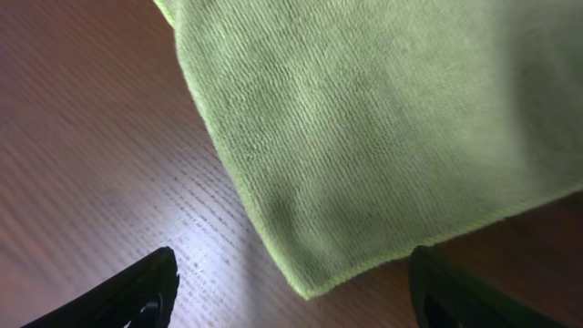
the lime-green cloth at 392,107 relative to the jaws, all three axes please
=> Approximately 4.8 cm right, 3.7 cm up and 6.4 cm forward.
